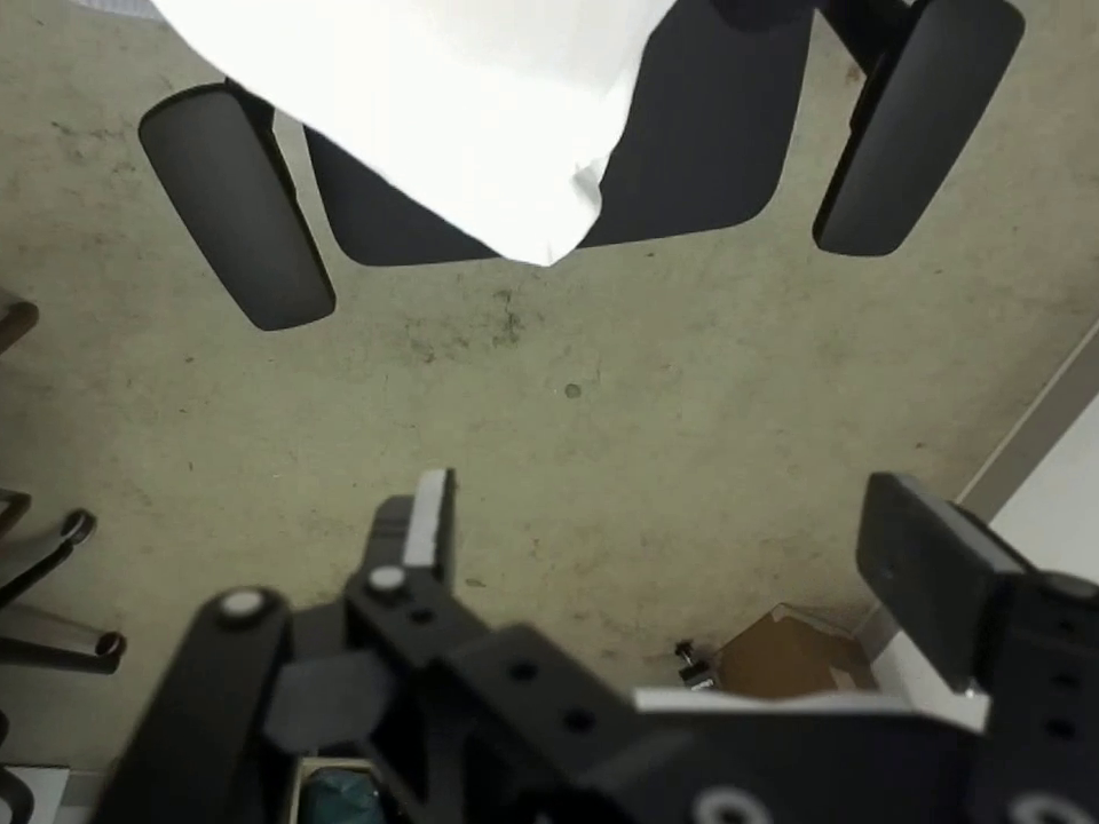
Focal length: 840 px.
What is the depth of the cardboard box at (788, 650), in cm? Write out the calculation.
Physical span ≈ 40.7 cm
Edges: (717, 658), (859, 643)
Apparent span = √((859 − 717)² + (658 − 643)²) = 143 px
Depth = focal length × physical span / apparent span = 840 × 40.7 / 143 = 239.1 cm
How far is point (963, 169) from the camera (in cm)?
145.0
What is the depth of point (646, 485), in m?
1.99
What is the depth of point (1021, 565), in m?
0.12
